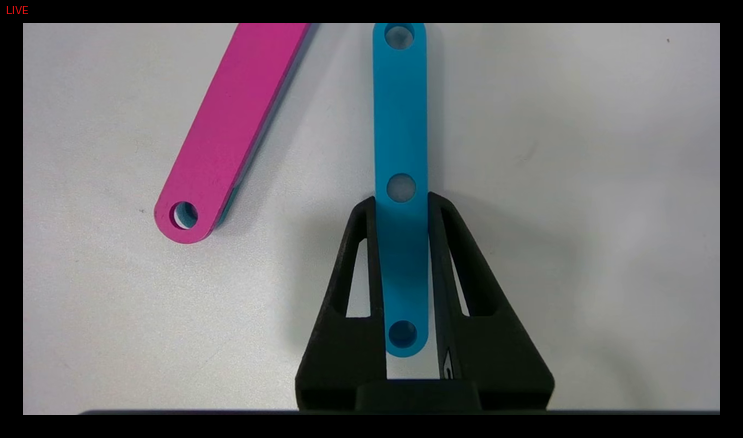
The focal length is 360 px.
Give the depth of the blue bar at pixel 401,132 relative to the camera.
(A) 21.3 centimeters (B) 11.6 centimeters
B
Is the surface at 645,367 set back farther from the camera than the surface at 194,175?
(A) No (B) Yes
B
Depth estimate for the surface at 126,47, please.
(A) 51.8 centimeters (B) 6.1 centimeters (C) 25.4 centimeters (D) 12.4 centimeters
D
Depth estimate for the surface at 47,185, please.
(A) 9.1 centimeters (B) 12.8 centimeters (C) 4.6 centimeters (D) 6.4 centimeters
B
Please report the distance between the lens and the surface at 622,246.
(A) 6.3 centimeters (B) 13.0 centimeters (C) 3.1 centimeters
B
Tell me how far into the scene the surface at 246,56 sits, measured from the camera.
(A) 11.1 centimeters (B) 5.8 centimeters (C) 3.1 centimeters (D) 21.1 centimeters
A
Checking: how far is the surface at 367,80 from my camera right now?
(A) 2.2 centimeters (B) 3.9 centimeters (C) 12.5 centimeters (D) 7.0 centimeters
C
